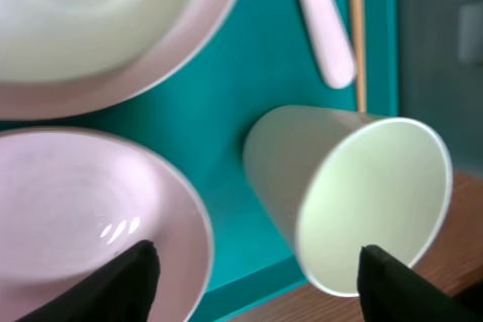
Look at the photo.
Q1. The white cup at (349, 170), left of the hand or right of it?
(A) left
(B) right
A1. B

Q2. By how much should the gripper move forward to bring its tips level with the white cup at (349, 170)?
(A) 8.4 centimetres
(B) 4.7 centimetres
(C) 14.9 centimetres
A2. A

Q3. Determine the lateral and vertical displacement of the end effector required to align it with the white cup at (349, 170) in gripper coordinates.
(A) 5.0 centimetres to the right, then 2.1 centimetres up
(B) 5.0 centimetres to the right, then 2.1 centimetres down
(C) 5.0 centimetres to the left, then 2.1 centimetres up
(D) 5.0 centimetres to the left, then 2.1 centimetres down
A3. B

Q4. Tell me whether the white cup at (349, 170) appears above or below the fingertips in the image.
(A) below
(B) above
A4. B

